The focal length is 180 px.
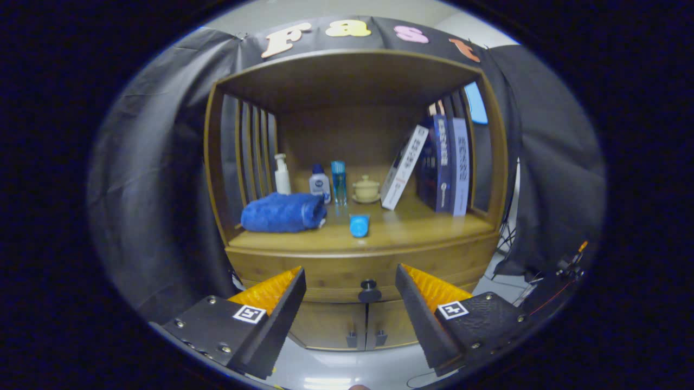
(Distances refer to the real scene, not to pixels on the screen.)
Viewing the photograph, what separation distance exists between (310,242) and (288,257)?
0.050m

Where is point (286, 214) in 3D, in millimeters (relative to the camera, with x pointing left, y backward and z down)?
(122, -318, 26)

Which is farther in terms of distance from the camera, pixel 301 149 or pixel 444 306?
pixel 301 149

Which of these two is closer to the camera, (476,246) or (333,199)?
(476,246)

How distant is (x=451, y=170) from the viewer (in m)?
0.356

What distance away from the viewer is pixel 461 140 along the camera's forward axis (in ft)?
1.015

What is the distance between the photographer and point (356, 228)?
30.6cm

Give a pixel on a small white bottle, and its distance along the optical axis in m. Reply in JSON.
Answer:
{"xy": [320, 183], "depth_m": 0.522}

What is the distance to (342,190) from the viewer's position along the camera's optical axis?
1.708 ft

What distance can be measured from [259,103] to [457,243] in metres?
0.595

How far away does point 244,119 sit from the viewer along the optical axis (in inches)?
14.12

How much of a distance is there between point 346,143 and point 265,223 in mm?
391

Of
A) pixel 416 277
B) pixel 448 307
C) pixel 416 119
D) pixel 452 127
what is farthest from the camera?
pixel 416 119

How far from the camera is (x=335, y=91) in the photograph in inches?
14.76

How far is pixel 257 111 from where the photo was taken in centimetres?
38.4

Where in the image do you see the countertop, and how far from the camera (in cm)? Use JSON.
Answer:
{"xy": [417, 227], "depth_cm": 32.9}

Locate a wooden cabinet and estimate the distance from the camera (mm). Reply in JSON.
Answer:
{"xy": [271, 260], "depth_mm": 266}

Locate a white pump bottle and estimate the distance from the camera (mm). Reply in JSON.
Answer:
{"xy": [282, 174], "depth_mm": 482}

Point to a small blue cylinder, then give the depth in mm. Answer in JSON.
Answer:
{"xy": [360, 225], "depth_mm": 307}

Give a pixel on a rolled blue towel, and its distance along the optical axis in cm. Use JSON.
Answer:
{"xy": [282, 212], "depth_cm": 32.0}

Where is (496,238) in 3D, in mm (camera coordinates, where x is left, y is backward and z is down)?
(-288, -257, 83)

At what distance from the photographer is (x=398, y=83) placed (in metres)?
0.328

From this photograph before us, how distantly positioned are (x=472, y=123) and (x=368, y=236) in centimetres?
37.3
